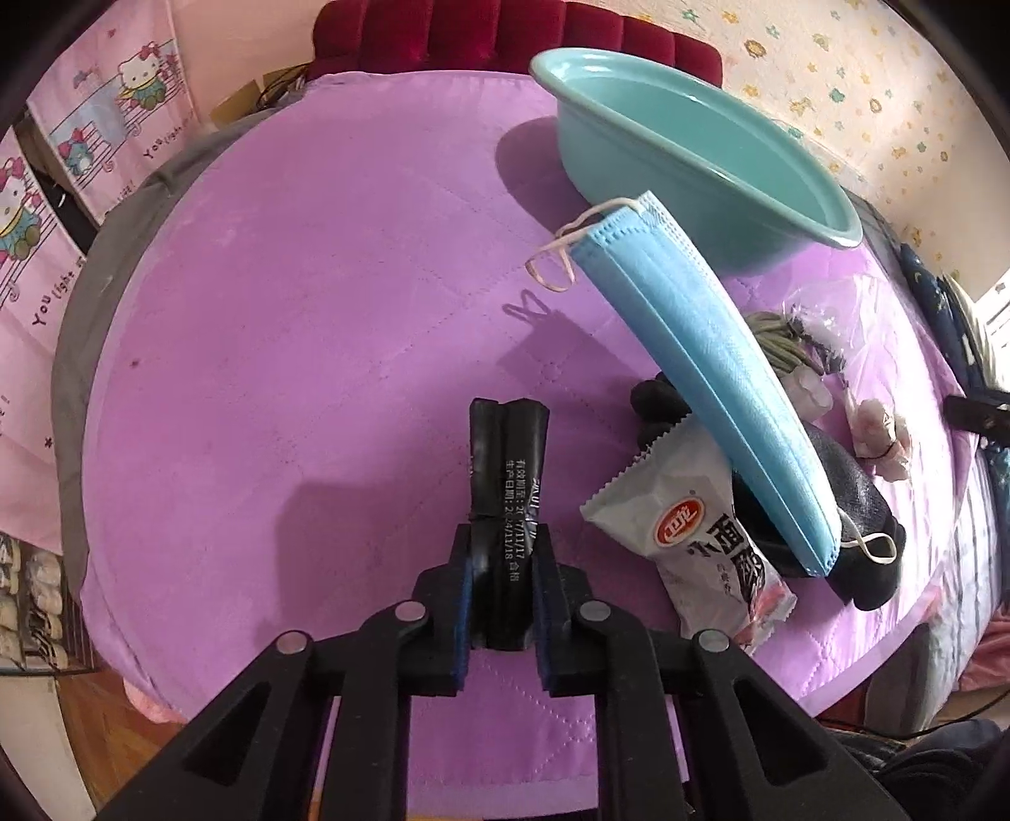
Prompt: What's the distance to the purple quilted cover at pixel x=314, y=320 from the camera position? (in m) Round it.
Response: Around 0.18 m.

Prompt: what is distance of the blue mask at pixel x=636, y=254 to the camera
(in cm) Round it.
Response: Close to 10 cm.

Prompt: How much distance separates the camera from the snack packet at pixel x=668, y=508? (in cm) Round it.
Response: Roughly 13 cm from the viewpoint.

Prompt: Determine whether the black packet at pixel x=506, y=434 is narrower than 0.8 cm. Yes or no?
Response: no

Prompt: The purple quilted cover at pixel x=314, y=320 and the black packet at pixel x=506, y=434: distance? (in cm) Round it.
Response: I'd say 14 cm.

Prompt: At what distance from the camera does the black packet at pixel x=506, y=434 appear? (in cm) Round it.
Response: Approximately 12 cm.

